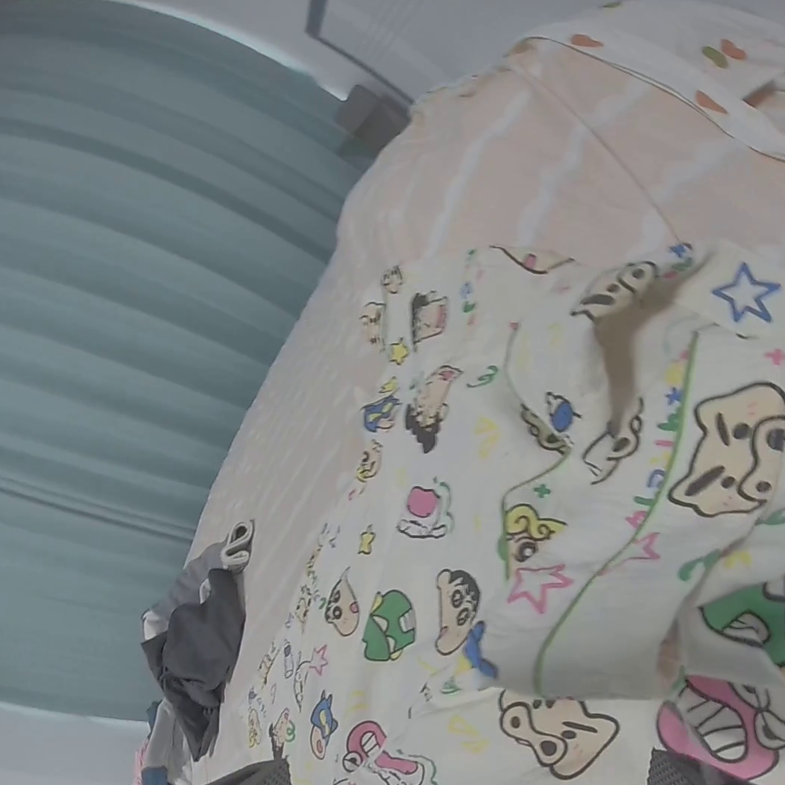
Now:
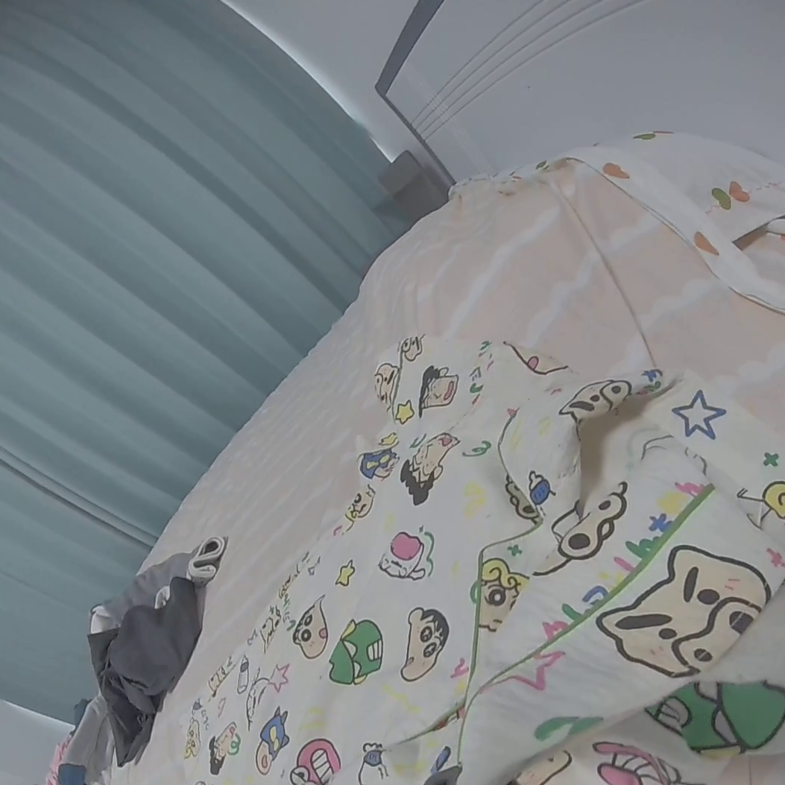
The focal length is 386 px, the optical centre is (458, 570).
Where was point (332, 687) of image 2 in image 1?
[369, 666]
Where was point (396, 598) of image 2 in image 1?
[420, 561]
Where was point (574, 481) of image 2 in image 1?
[602, 398]
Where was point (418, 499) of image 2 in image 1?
[427, 446]
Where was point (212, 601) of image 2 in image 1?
[250, 587]
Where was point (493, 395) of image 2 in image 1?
[491, 310]
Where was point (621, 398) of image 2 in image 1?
[646, 284]
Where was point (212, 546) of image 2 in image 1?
[241, 531]
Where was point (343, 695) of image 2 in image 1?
[381, 673]
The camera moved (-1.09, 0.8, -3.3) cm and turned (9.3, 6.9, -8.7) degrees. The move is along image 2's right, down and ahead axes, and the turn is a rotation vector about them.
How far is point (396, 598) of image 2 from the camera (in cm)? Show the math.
In image 1: (420, 561)
Lens distortion: small
With the camera's turn undone = (420, 561) rotated by (-9.3, -6.9, 8.7) degrees = (369, 615)
Disparity in x = 369 - 396 = -27 px
Pixels from centre = 369 - 458 = -89 px
Depth = (focal length * move right - pixels from centre * move ahead) / disparity = (386 * (-1.09) - (-89) * (-3.3)) / (-27) = (-420.74 - 293.7) / (-27) = -714.44 / (-27) = 26.5 cm
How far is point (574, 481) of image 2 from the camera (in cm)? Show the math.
In image 1: (602, 398)
Lens distortion: too large to triangulate
Depth ≈ 18.9 cm
